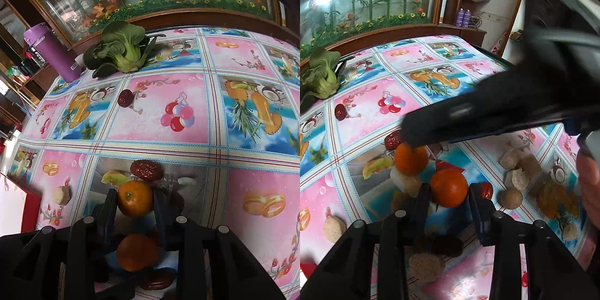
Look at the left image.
Between the spot at (48, 208) and the red date at (146, 170), the lens is nearest to the red date at (146, 170).
Between the spot at (82, 241) and the spot at (64, 116), the lens is nearest to the spot at (82, 241).
Between the spot at (61, 140) and the spot at (166, 239), the lens is nearest to the spot at (166, 239).
Between the spot at (65, 82) and the spot at (149, 60), the lens is nearest to the spot at (149, 60).
Going straight from the red date at (146, 170) to the spot at (64, 116) covers 22.0 cm.
